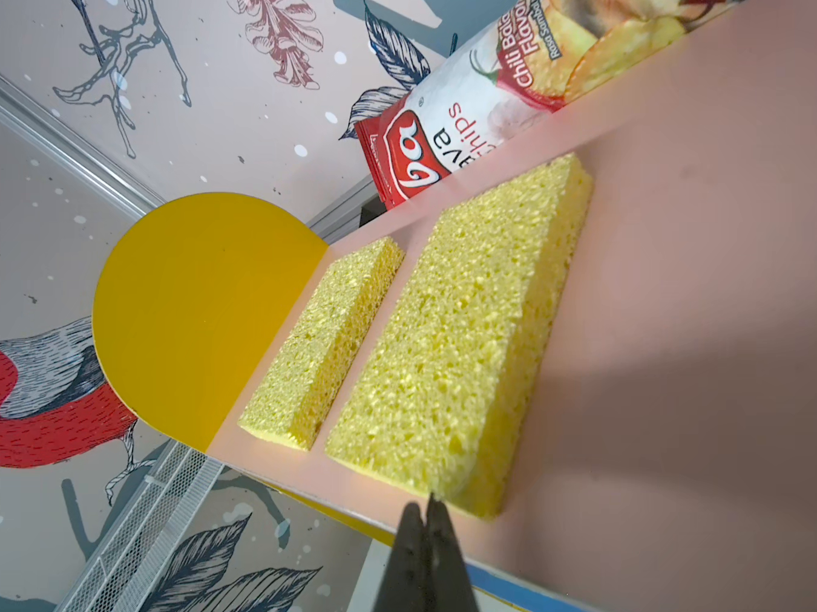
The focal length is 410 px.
[request] dist the yellow sponge near <433, 411> to the chips bag near <603, 8>?
a. 17.0 cm
b. 35.8 cm
[reply] a. 17.0 cm
[request] Let me know the depth of the yellow sponge near <433, 411>.
a. 8.1 cm
b. 19.3 cm
c. 12.5 cm
[reply] c. 12.5 cm
[request] What would a ruler say the yellow sponge near <433, 411> is, lengthwise?
a. 11.8 cm
b. 18.4 cm
c. 28.9 cm
[reply] a. 11.8 cm
